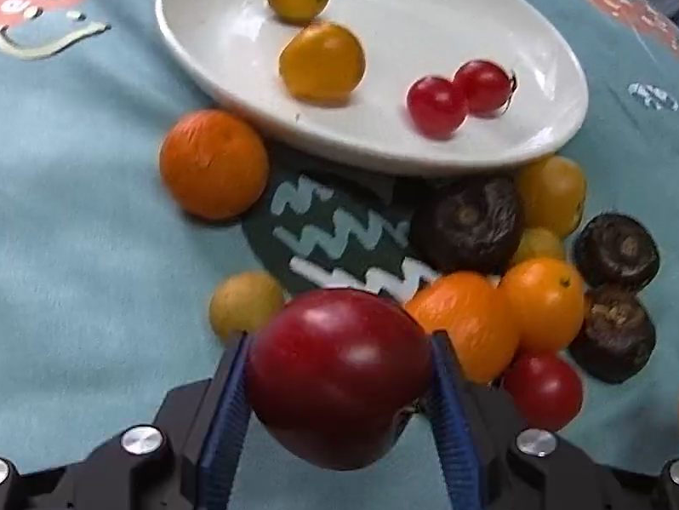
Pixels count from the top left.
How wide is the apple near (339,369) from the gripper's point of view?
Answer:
It measures about 3.7 cm.
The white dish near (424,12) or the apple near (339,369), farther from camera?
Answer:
The white dish sits farther back.
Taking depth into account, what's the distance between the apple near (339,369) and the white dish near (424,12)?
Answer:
Roughly 31.9 cm.
